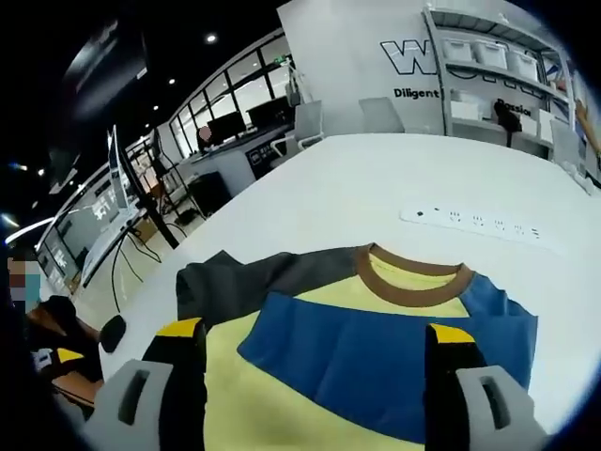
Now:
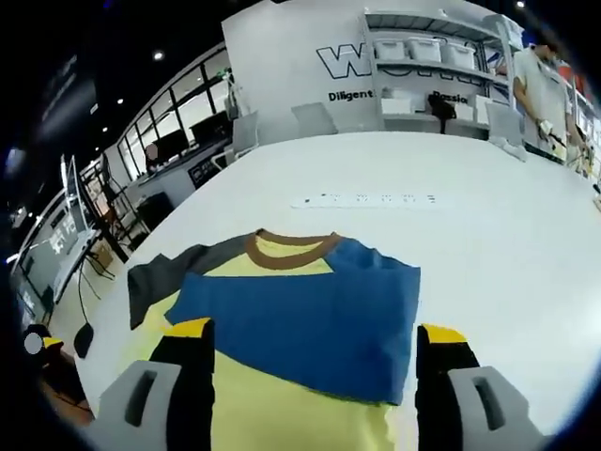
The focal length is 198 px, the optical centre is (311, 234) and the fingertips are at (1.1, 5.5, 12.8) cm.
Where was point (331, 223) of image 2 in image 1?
[452, 248]
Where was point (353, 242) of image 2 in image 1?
[485, 280]
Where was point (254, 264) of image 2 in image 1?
[371, 294]
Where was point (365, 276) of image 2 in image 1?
[498, 325]
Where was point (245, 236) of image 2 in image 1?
[351, 249]
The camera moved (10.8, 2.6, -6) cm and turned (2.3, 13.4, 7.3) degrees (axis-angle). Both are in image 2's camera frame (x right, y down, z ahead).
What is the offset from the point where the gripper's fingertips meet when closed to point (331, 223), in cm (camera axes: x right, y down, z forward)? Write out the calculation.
Match in image 1: (452, 248)
Lens distortion: too large to triangulate
Depth by eye ~ 30.7 cm
Right of the camera = (x - centre x) * depth / focal length = (331 - 311) * 30.7 / 198 = 3.1 cm
Down from the camera = (y - centre y) * depth / focal length = (223 - 234) * 30.7 / 198 = -1.7 cm
Offset = (right, down, depth) - fingertips = (3.1, -1.7, 30.7) - (1.1, 5.5, 12.8) = (2.0, -7.2, 17.9) cm
Would the fingertips close on that exact spot? no
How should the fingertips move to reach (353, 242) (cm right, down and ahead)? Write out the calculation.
Match in image 1: (485, 280)
Lens distortion: too large to triangulate
Depth by eye ~ 25.6 cm
Right of the camera = (x - centre x) * depth / focal length = (353 - 311) * 25.6 / 198 = 5.4 cm
Down from the camera = (y - centre y) * depth / focal length = (242 - 234) * 25.6 / 198 = 1.0 cm
Offset = (right, down, depth) - fingertips = (5.4, 1.0, 25.6) - (1.1, 5.5, 12.8) = (4.3, -4.5, 12.8) cm
Would the fingertips close on that exact spot? no
